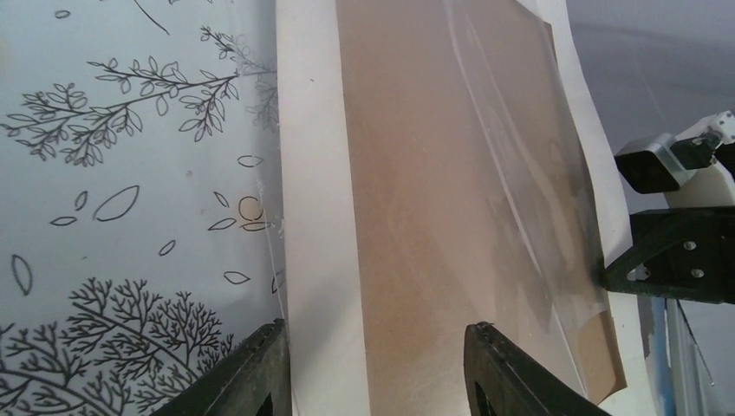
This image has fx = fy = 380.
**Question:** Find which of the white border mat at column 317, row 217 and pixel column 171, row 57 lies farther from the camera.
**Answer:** white border mat at column 317, row 217

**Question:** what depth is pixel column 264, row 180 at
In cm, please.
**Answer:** 11.0

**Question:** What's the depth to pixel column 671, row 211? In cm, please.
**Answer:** 28.9

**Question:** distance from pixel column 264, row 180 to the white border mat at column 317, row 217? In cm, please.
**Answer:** 2.1

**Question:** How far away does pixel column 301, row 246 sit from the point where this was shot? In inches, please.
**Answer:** 4.5

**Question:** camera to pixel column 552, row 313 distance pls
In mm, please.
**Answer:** 229

